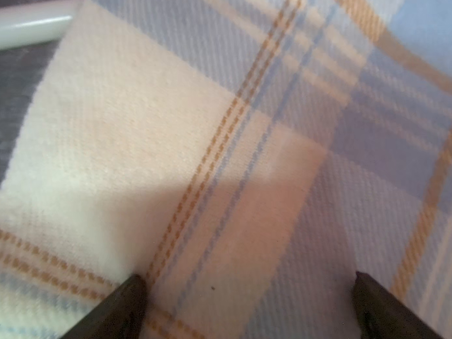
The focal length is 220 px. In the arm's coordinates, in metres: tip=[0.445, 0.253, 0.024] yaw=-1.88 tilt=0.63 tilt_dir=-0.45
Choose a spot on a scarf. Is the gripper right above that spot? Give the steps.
Scarf: at (275, 141)
Where the gripper would land: (247, 288)
Offset right in the picture ≈ 0.011 m
Offset up in the picture ≈ 0.059 m
Picture right, in the arm's axes = (cos(yaw), sin(yaw)) = (cos(-1.88), sin(-1.88)) = (-0.304, -0.953)
Picture up, in the arm's axes = (-sin(yaw), cos(yaw)) = (0.953, -0.304)
Move = offset right · picture right + offset up · picture up = 0.011 · (-0.304, -0.953) + 0.059 · (0.953, -0.304) = (0.053, -0.028) m
New position = tip + move = (0.445, 0.253) + (0.053, -0.028) = (0.498, 0.225) m
Distance to move = √(0.053² + (-0.028)²) = 0.060 m
Lined up (within 0.02 m)? 0.060 ≥ 0.02, so no
